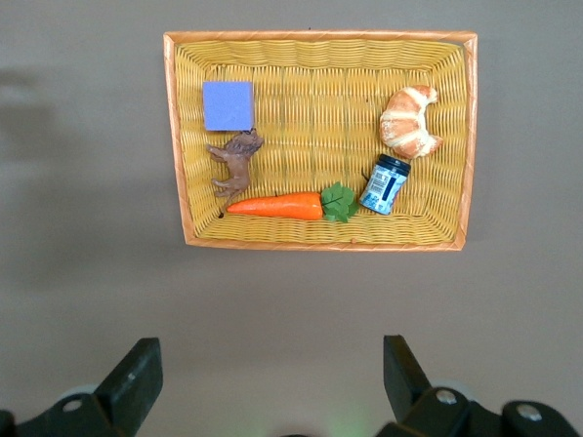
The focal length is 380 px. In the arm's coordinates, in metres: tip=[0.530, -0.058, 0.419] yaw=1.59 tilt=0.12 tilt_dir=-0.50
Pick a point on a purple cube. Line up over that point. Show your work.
Purple cube: pixel (229, 99)
Where the gripper would land: (305, 184)
Offset right in the image ≈ -0.094 m
Offset up in the image ≈ 0.119 m
Image right, in the arm's axes = (cos(yaw), sin(yaw)) = (cos(1.59), sin(1.59)) = (-0.019, 1.000)
Image up, in the arm's axes = (-sin(yaw), cos(yaw)) = (-1.000, -0.019)
Move = offset right × image right + offset up × image up = -0.094 × (-0.019, 1.000) + 0.119 × (-1.000, -0.019) = (-0.117, -0.096) m
Target = tip + move = (0.530, -0.058) + (-0.117, -0.096) = (0.413, -0.154) m
Length of the move = √((-0.117)² + (-0.096)²) = 0.151 m
Lined up already (within 0.02 m)? 0.151 ≥ 0.02, so no
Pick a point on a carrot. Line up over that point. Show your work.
Carrot: pixel (302, 205)
Where the gripper would land: (305, 184)
Offset right in the image ≈ -0.003 m
Offset up in the image ≈ -0.026 m
Image right, in the arm's axes = (cos(yaw), sin(yaw)) = (cos(1.59), sin(1.59)) = (-0.019, 1.000)
Image up, in the arm's axes = (-sin(yaw), cos(yaw)) = (-1.000, -0.019)
Move = offset right × image right + offset up × image up = -0.003 × (-0.019, 1.000) + (-0.026) × (-1.000, -0.019) = (0.026, -0.003) m
Target = tip + move = (0.530, -0.058) + (0.026, -0.003) = (0.556, -0.061) m
Length of the move = √(0.026² + (-0.003)²) = 0.026 m
Lined up already (within 0.02 m)? 0.026 ≥ 0.02, so no
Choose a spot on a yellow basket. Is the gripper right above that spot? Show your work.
Yellow basket: pixel (323, 85)
Where the gripper would land: (305, 184)
Offset right in the image ≈ 0.027 m
Offset up in the image ≈ 0.142 m
Image right, in the arm's axes = (cos(yaw), sin(yaw)) = (cos(1.59), sin(1.59)) = (-0.019, 1.000)
Image up, in the arm's axes = (-sin(yaw), cos(yaw)) = (-1.000, -0.019)
Move = offset right × image right + offset up × image up = 0.027 × (-0.019, 1.000) + 0.142 × (-1.000, -0.019) = (-0.143, 0.024) m
Target = tip + move = (0.530, -0.058) + (-0.143, 0.024) = (0.387, -0.034) m
Length of the move = √((-0.143)² + 0.024²) = 0.145 m
Lined up (within 0.02 m)? 0.145 ≥ 0.02, so no
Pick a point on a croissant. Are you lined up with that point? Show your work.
Croissant: pixel (404, 134)
Where the gripper would land: (305, 184)
Offset right in the image ≈ 0.133 m
Offset up in the image ≈ 0.074 m
Image right, in the arm's axes = (cos(yaw), sin(yaw)) = (cos(1.59), sin(1.59)) = (-0.019, 1.000)
Image up, in the arm's axes = (-sin(yaw), cos(yaw)) = (-1.000, -0.019)
Move = offset right × image right + offset up × image up = 0.133 × (-0.019, 1.000) + 0.074 × (-1.000, -0.019) = (-0.077, 0.132) m
Target = tip + move = (0.530, -0.058) + (-0.077, 0.132) = (0.453, 0.074) m
Length of the move = √((-0.077)² + 0.132²) = 0.153 m
Lined up (within 0.02 m)? 0.153 ≥ 0.02, so no
